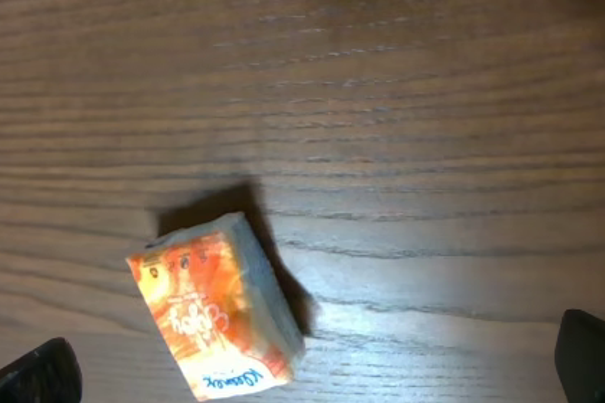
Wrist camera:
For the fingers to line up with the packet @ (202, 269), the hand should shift forty millimetres to the left.
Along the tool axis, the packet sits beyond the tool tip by eighty-two millimetres.
